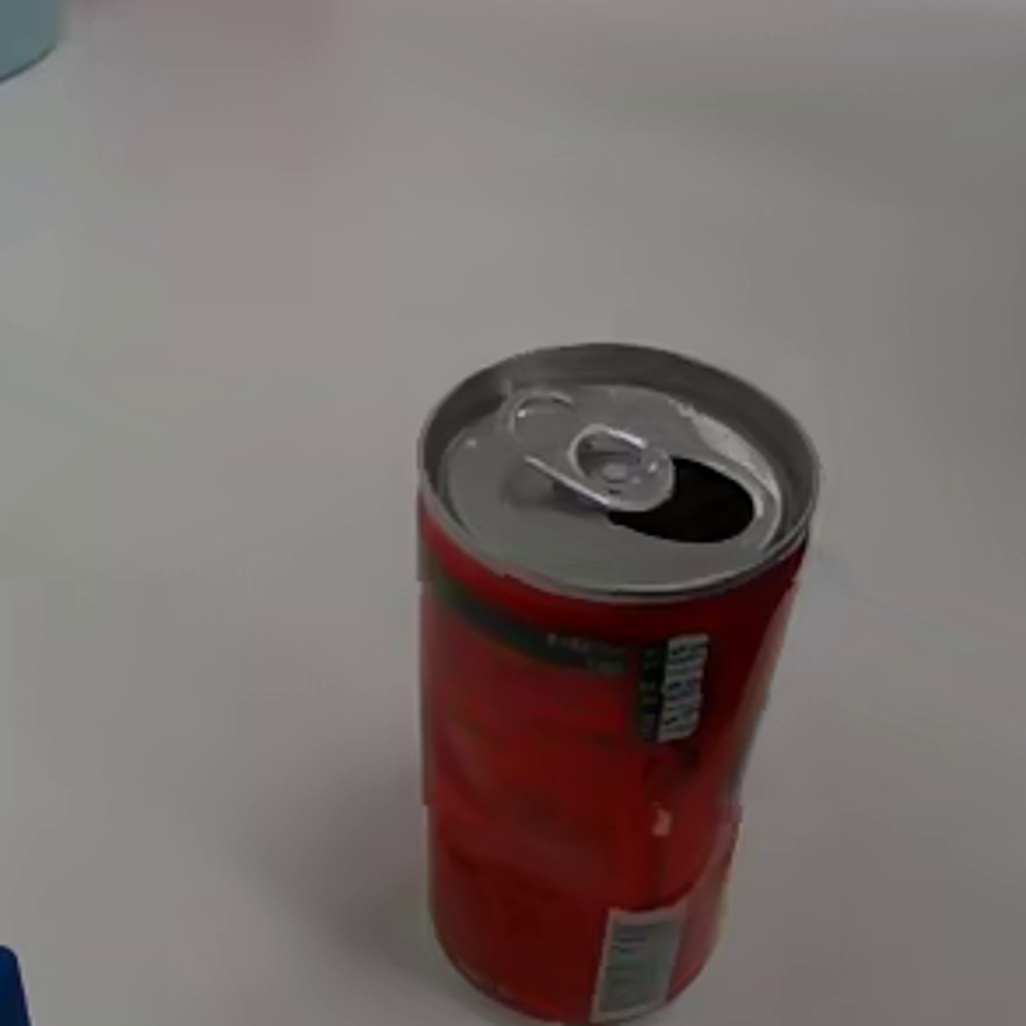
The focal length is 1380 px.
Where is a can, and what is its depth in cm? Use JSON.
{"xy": [604, 593], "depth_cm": 16.5}
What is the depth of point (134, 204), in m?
0.439
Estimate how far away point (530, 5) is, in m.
0.583
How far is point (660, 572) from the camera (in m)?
0.168
